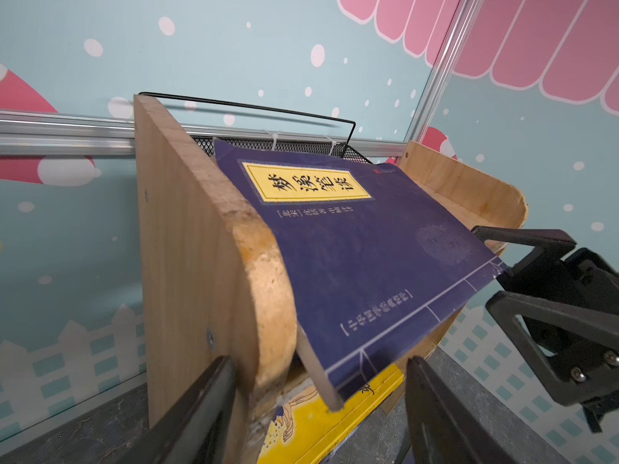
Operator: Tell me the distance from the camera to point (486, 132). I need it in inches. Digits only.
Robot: 24.2
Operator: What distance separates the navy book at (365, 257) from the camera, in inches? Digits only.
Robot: 5.3
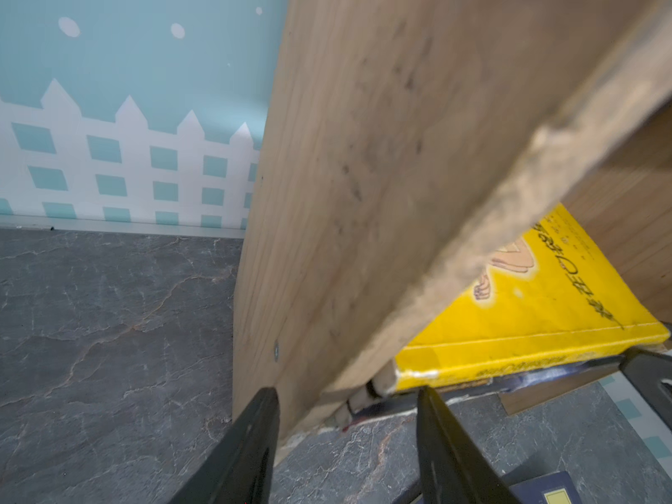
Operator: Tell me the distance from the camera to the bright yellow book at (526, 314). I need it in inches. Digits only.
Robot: 4.8
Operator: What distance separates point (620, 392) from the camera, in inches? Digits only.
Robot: 21.4
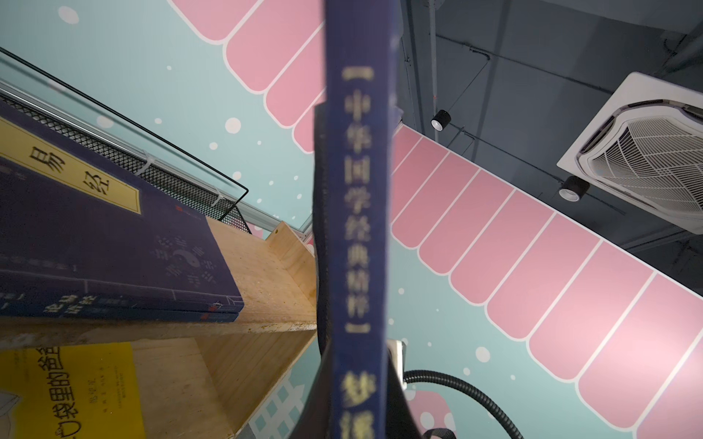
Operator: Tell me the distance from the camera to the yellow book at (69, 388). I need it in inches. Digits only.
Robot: 9.4
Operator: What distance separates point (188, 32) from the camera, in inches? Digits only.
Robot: 14.7
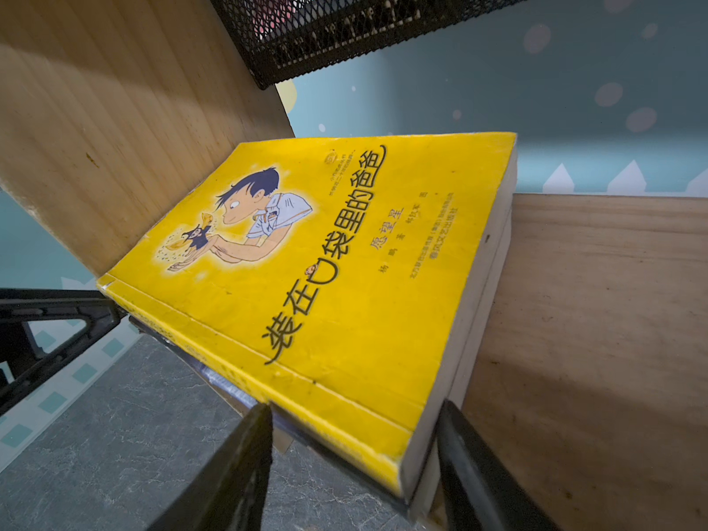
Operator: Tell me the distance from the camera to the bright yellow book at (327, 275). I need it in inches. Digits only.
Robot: 4.7
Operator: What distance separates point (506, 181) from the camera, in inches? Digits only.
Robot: 4.9
